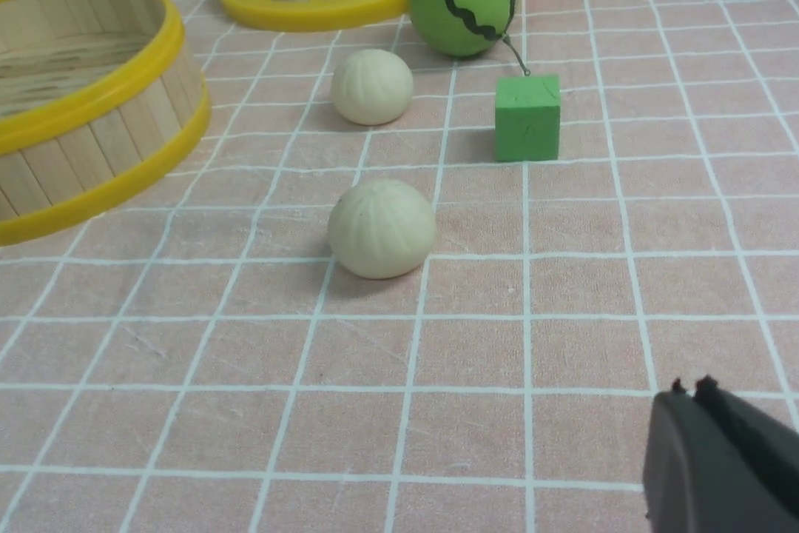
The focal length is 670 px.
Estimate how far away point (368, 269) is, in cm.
32.2
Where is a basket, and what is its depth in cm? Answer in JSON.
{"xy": [75, 108], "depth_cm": 36.8}
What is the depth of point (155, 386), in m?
0.303
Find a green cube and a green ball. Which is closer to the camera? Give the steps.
Green cube: at (529, 93), depth ~ 38.4 cm
Green ball: at (457, 39), depth ~ 47.1 cm
Compare the depths: 38.4 < 47.1
Closer to the camera: green cube
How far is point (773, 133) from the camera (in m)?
0.388
